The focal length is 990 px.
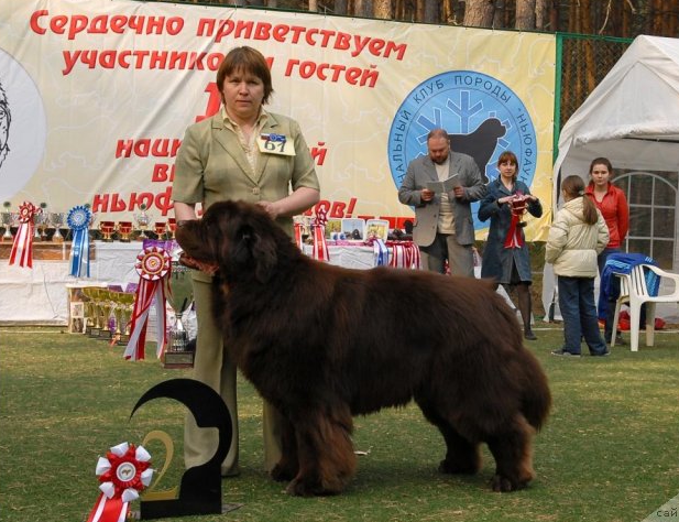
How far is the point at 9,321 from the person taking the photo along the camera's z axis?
12.0m

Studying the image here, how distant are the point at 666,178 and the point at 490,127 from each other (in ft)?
8.54

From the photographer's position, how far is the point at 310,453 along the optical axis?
14.5 feet

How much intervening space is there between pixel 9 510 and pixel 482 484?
2.14 metres

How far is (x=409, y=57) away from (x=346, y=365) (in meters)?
10.0

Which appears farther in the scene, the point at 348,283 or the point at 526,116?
the point at 526,116

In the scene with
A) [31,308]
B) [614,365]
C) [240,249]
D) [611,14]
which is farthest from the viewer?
[611,14]

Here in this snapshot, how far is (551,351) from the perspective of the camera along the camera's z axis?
10.3 meters

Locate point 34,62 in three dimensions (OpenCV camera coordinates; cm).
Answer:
(-389, -253, 1266)

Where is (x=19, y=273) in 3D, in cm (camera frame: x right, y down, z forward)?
(-387, 15, 1198)

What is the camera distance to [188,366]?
353 inches

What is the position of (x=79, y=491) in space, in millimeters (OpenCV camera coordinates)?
(-1171, 1040, 4474)

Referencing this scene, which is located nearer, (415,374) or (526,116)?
(415,374)

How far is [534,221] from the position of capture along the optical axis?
1394 centimetres

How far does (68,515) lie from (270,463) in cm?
117

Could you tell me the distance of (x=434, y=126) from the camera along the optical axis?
13.8 meters

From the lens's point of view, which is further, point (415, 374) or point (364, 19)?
point (364, 19)

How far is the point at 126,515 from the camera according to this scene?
3877 mm

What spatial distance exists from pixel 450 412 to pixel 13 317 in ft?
28.8

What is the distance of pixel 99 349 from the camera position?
32.9 feet

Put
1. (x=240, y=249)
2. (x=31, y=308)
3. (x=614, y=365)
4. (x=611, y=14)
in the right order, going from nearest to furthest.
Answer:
(x=240, y=249), (x=614, y=365), (x=31, y=308), (x=611, y=14)

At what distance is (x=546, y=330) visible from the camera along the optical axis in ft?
41.3

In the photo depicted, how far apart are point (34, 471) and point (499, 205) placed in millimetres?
7159
